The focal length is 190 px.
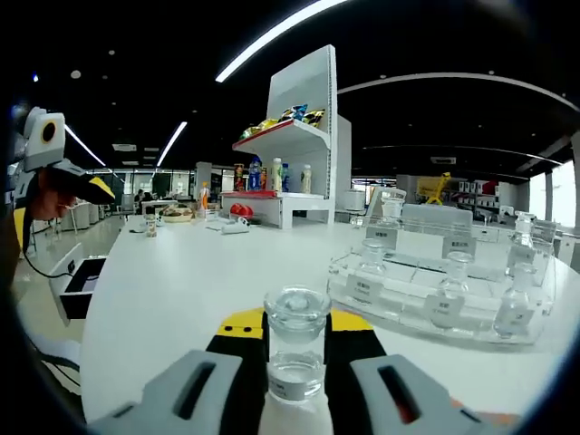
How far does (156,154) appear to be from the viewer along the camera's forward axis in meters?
5.32

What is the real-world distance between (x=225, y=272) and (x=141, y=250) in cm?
28.7

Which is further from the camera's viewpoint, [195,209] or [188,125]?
[188,125]

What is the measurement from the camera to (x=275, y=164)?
94.4cm

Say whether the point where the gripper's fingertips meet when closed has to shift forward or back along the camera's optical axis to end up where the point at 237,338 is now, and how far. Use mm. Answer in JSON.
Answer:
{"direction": "back", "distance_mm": 61}

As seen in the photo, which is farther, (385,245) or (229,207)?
(229,207)

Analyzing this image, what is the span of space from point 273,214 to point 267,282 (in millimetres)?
618

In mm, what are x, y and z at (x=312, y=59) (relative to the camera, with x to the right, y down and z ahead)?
(111, -1237, 1102)

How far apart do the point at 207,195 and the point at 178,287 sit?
994mm

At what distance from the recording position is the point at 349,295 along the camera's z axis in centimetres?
24.7

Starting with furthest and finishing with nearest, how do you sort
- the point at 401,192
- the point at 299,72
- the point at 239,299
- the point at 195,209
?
the point at 401,192 > the point at 299,72 > the point at 195,209 > the point at 239,299

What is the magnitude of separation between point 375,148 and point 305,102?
15.477 feet

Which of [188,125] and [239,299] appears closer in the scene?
[239,299]

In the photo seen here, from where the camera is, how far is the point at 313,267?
0.41 meters

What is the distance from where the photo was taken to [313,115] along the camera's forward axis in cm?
104.8

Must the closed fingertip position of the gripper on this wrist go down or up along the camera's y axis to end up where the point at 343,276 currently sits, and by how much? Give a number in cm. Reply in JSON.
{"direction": "down", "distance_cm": 2.8}

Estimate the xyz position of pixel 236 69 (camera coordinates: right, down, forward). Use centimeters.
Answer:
(-79.3, -194.2, 183.3)

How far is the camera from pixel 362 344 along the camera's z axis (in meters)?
0.07

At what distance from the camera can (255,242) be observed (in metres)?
0.61

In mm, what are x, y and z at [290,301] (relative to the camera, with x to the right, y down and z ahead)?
(-4, 46, 100)

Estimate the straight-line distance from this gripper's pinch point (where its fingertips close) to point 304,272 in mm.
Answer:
256

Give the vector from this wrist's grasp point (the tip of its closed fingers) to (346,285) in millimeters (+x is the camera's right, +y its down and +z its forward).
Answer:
(57, 38, 123)

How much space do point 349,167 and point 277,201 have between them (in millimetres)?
2989

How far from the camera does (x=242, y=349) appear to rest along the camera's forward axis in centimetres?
6.0

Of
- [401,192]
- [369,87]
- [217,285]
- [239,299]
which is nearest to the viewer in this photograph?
[239,299]

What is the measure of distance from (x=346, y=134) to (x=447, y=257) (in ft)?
12.27

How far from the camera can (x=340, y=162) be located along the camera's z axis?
329.9 centimetres
